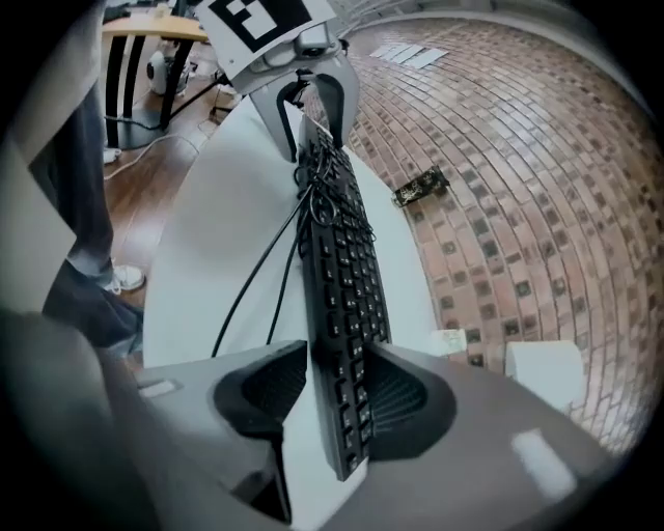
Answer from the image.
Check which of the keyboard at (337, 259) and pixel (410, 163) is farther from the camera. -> pixel (410, 163)
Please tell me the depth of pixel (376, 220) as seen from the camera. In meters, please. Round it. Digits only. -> 0.32
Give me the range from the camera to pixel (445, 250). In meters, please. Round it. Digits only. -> 0.45
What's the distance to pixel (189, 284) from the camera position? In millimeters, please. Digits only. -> 75
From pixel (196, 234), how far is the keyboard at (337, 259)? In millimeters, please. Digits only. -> 116
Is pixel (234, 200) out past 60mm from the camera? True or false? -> true
